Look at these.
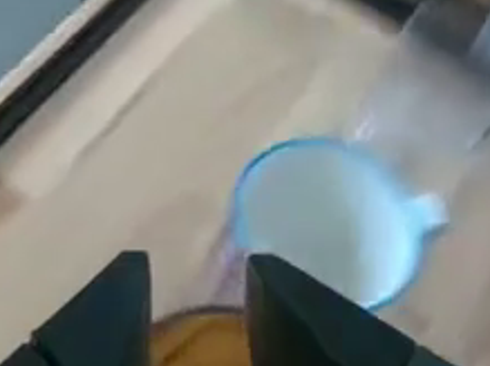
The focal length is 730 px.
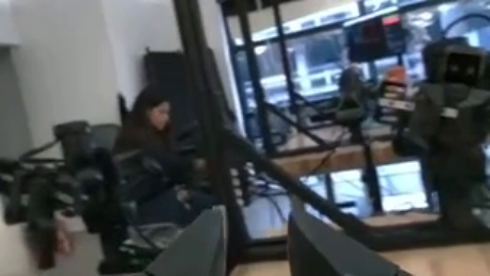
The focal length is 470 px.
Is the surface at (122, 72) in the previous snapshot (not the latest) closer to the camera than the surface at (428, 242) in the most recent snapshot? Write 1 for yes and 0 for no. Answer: 1
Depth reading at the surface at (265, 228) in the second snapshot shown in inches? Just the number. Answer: 35.4
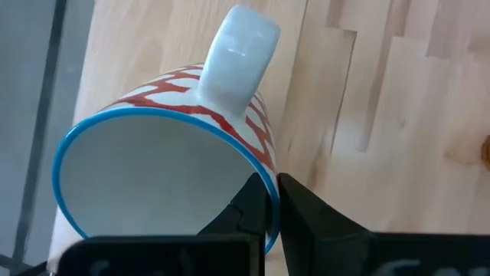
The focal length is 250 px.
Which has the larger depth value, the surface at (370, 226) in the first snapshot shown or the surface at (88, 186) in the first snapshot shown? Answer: surface at (88, 186) in the first snapshot shown
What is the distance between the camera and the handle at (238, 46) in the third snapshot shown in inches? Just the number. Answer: 3.2
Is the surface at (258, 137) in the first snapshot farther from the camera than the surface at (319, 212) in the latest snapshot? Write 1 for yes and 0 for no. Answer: 1
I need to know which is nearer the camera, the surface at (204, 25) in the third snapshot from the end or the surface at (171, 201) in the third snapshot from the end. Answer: surface at (171, 201) in the third snapshot from the end
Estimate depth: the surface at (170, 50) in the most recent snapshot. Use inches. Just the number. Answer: 8.7
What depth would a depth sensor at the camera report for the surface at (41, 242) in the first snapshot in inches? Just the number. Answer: 21.4
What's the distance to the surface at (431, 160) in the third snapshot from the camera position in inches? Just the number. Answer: 12.3
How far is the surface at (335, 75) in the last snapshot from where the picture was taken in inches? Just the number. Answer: 13.2
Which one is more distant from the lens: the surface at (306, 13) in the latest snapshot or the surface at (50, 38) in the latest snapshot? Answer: surface at (50, 38) in the latest snapshot
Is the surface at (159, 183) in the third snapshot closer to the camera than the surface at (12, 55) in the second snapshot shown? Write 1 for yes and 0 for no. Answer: 1
